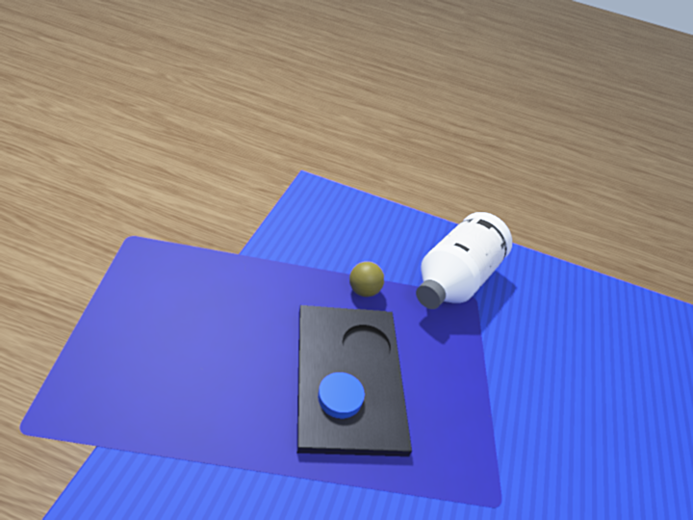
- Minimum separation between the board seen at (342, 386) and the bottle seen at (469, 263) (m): 0.031
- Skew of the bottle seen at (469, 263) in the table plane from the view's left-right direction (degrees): 52
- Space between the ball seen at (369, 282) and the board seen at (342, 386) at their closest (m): 0.018
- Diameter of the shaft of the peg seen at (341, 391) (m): 0.042
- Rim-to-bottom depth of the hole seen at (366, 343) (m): 0.006
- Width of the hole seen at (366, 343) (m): 0.051
